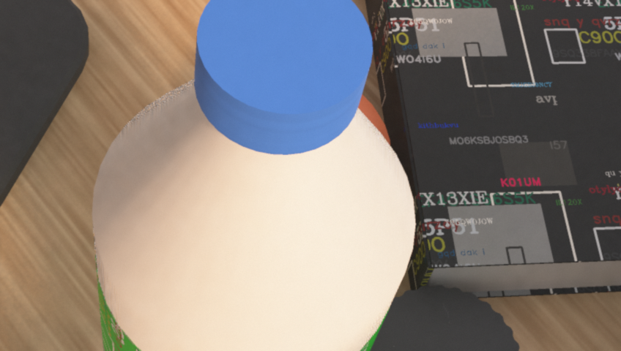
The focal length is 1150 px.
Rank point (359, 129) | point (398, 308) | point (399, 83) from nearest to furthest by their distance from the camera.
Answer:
point (359, 129) < point (398, 308) < point (399, 83)

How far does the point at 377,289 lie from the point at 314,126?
2.14 inches

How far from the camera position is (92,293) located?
1.245 ft

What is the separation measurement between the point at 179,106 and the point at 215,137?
0.057 feet

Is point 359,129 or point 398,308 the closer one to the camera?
point 359,129

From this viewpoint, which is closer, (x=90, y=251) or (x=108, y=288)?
(x=108, y=288)

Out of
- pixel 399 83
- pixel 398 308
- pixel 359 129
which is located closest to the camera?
pixel 359 129

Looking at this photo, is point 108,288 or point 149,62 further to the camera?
point 149,62

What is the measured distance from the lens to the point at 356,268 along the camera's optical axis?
0.228 meters

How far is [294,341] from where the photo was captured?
229mm

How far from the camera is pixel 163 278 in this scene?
225 mm

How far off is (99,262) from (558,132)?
209 mm

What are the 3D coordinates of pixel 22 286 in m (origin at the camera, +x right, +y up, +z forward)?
(-0.095, -0.036, 0.378)

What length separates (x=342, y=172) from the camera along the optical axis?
21.5 cm

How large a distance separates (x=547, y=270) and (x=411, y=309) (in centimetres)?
5.0

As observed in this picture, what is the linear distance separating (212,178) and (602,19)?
260 mm

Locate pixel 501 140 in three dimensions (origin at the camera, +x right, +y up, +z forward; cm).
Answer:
(6.6, 1.2, 39.7)

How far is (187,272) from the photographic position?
222mm

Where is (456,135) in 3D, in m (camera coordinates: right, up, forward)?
(0.050, 0.014, 0.396)

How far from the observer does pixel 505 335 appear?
1.227 feet

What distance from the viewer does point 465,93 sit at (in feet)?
1.329

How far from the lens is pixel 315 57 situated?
19.4cm

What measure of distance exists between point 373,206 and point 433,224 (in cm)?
15.3
